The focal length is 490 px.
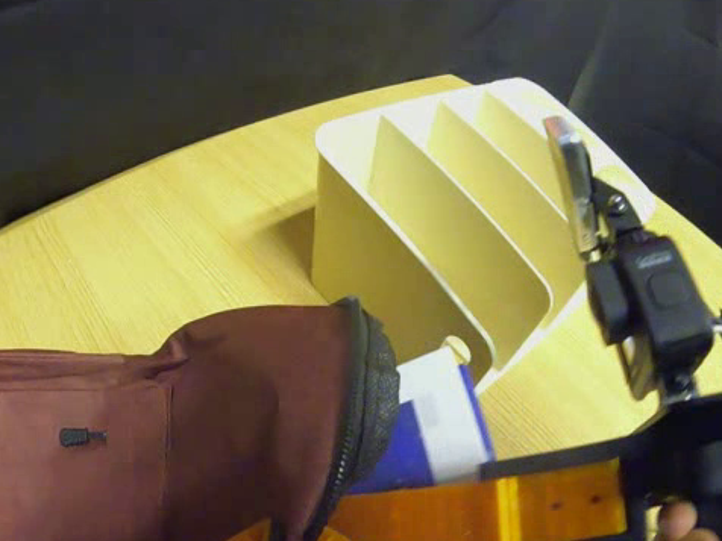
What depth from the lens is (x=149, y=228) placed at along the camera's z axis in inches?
19.74

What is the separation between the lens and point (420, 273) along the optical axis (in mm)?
343

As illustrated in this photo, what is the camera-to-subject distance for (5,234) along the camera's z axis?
1.511 ft

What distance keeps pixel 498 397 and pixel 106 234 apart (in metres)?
0.455

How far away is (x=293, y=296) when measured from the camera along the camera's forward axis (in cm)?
47.2

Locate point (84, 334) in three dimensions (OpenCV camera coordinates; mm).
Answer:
(-258, 63, 398)

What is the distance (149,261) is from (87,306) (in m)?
0.086

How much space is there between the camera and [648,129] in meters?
0.888

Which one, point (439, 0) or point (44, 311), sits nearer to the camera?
point (44, 311)

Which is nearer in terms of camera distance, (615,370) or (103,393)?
(103,393)

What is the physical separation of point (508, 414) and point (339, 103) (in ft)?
1.845

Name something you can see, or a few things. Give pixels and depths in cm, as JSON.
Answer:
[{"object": "bag", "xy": [97, 481], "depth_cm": 25.5}]

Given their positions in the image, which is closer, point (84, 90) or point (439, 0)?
point (84, 90)

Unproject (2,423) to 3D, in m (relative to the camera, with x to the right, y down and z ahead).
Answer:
(-0.256, 0.120, 0.263)

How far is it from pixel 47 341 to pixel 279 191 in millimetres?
325

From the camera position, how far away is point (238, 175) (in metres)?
0.581

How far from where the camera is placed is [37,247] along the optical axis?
0.456 metres

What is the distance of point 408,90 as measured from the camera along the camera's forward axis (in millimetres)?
756
